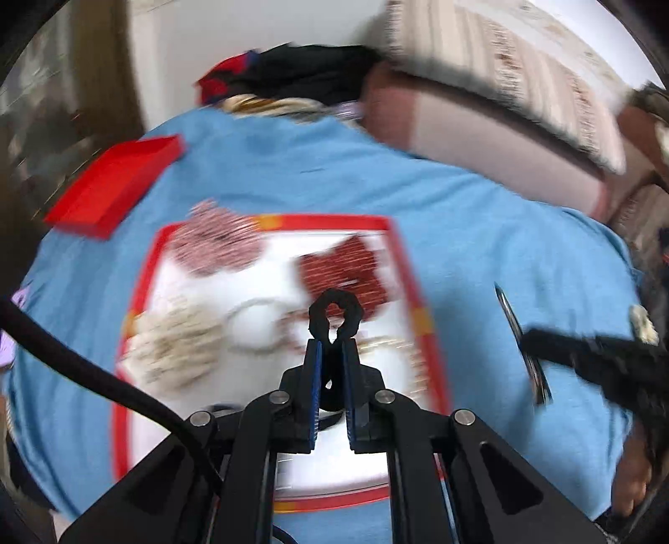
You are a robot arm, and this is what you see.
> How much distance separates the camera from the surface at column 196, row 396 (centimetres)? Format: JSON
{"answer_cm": 17.0}
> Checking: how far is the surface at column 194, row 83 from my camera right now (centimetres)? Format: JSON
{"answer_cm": 61.1}
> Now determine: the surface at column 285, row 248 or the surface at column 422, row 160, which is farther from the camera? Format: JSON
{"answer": "surface at column 422, row 160"}
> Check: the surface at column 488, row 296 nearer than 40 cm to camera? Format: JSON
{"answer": true}
